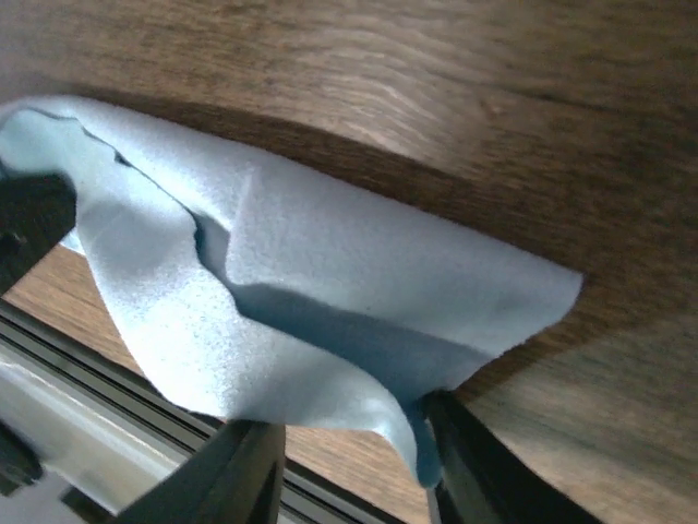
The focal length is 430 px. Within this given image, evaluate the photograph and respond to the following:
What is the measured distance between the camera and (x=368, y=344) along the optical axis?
0.075 metres

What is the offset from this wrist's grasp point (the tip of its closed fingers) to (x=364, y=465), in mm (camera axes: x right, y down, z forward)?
(4, 30, 39)

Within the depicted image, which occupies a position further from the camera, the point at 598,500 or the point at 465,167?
the point at 598,500

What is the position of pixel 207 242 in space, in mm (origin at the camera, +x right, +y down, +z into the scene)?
(-25, -3, 76)

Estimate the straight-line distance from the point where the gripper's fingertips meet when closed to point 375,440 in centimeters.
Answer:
3.1

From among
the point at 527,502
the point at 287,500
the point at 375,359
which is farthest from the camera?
the point at 287,500

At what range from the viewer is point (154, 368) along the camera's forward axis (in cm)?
8.2

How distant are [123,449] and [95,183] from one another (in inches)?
9.85

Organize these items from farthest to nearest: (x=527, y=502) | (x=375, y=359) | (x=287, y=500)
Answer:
1. (x=287, y=500)
2. (x=375, y=359)
3. (x=527, y=502)

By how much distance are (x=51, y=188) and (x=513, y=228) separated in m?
0.104

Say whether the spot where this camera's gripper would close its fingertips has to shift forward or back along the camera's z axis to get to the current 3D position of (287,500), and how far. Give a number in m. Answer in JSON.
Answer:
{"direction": "forward", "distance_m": 0.090}

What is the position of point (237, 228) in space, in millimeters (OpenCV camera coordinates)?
(-18, -6, 71)

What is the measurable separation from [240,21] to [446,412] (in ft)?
0.247

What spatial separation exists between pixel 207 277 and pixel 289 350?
1.9 cm

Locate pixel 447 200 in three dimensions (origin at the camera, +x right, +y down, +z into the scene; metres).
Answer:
(0.015, -0.009, 0.065)

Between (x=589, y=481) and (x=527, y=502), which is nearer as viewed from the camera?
(x=527, y=502)

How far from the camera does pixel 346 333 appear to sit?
7.4 cm

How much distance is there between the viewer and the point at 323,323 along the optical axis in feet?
0.242

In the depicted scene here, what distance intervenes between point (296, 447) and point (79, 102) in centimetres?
12.6

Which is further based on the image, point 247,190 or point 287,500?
point 287,500

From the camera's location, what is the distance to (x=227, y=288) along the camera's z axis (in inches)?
2.91

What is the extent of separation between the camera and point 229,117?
7.5 cm

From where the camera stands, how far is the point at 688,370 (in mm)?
63

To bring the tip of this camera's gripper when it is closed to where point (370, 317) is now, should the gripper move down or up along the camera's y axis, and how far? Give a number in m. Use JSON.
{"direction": "up", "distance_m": 0.025}

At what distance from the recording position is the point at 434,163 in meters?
0.062

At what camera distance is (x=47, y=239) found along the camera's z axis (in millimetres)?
110

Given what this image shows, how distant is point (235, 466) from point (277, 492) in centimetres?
2.9
